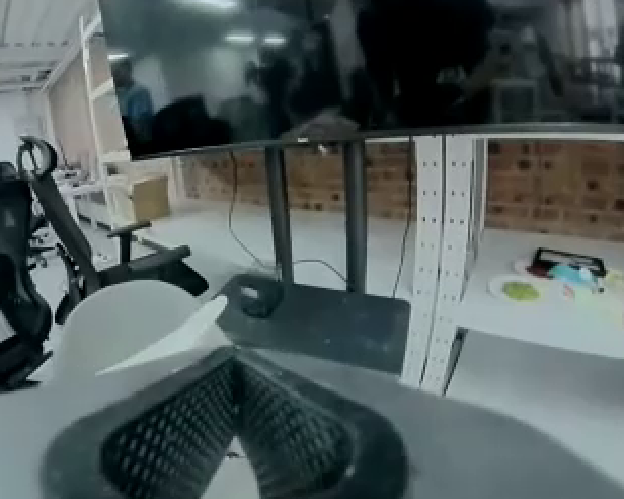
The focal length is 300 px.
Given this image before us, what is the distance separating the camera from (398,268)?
3.108ft

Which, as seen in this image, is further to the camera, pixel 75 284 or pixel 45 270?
pixel 45 270

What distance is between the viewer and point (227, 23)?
48.4 cm

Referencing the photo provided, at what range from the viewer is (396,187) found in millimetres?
1323

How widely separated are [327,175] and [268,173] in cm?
77.6

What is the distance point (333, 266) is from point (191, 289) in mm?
610

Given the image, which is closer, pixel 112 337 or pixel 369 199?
pixel 112 337

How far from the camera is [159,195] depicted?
4.934ft

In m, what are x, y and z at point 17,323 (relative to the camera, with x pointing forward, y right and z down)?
(0.765, -0.995, 0.302)

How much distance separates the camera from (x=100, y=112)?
5.742ft

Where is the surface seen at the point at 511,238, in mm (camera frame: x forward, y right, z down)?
(1011, 690, -22)

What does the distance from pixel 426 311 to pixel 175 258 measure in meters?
0.807

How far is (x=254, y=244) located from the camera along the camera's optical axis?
1241 mm

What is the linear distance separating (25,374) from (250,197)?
4.767 ft

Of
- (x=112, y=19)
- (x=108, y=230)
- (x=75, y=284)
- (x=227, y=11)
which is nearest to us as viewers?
(x=227, y=11)

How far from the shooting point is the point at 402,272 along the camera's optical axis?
89.0cm

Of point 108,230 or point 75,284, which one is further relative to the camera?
point 108,230

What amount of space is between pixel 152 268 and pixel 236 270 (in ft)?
0.968

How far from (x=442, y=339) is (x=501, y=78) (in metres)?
0.573

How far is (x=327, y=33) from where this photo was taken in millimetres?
430

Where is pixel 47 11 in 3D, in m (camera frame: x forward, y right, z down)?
(1.880, -2.725, -2.511)

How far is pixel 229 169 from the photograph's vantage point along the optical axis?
1.811 m

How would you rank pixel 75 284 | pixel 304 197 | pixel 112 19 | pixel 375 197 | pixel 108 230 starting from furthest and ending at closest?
1. pixel 108 230
2. pixel 304 197
3. pixel 375 197
4. pixel 75 284
5. pixel 112 19
